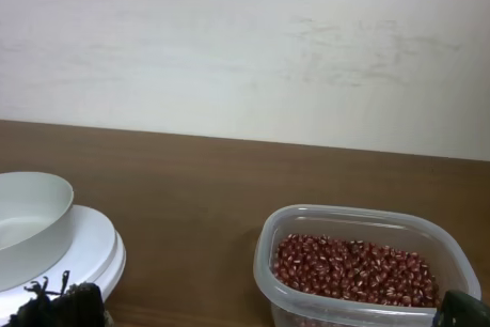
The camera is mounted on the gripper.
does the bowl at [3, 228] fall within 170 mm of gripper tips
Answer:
no
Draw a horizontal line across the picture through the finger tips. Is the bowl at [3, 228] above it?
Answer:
yes
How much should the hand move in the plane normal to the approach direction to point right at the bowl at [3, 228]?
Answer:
left 249 mm and down 101 mm
